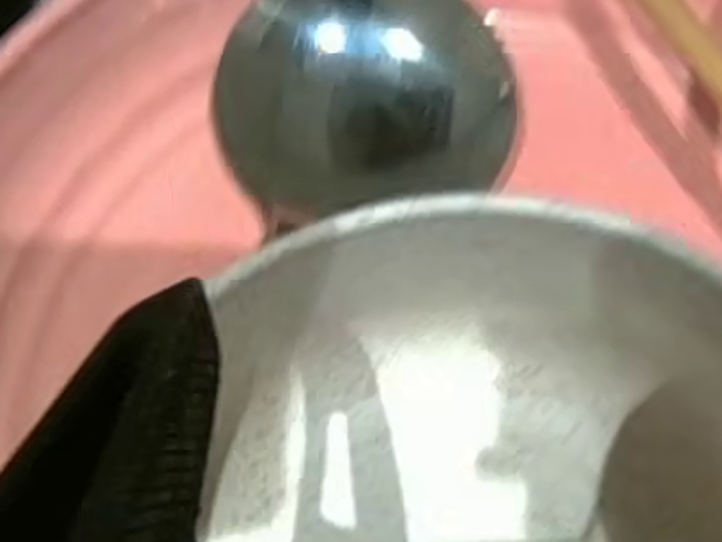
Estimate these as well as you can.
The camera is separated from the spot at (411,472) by 191 millimetres.
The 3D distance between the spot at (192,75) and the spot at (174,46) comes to 6 millimetres.
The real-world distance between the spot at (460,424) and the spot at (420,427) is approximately 7 millimetres.
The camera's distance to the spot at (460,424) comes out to 193 millimetres.
